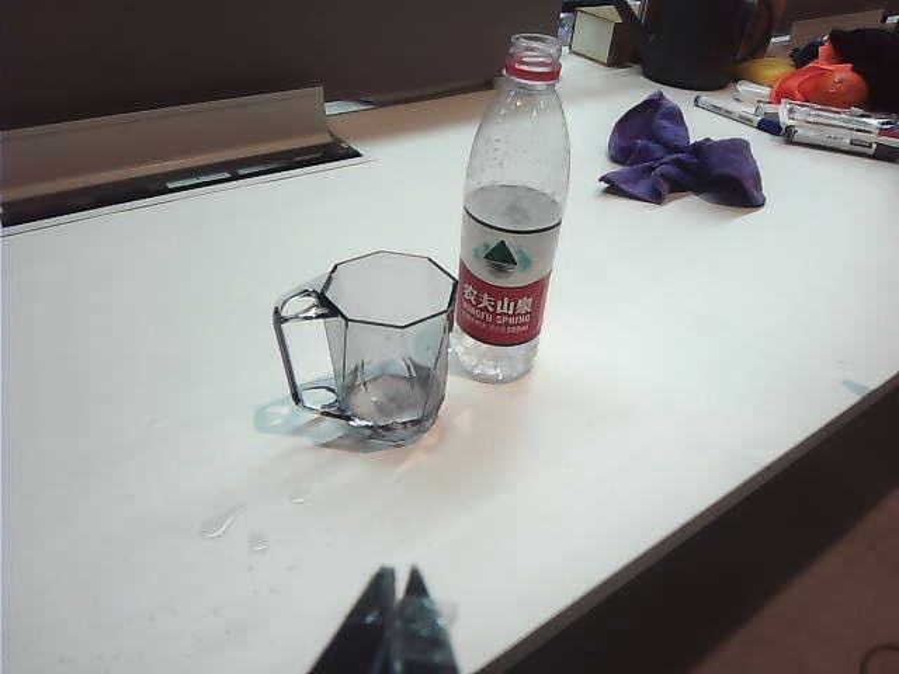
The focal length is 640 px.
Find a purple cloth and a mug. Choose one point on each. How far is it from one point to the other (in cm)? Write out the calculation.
Purple cloth: at (656, 153), depth ≈ 76.7 cm
Mug: at (382, 302), depth ≈ 40.6 cm
Gap in the image plane ≈ 34.7 cm
Depth gap = 76.7 - 40.6 = 36.1 cm
Straight-line distance = sqrt(gap in the image plane^2 + depth gap^2) = sqrt(34.7^2 + 36.1^2) = 50.1 cm
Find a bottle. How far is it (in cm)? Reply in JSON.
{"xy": [516, 179], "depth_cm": 37.0}
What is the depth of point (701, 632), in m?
1.034
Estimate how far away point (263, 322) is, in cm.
50.5
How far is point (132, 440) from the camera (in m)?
0.402
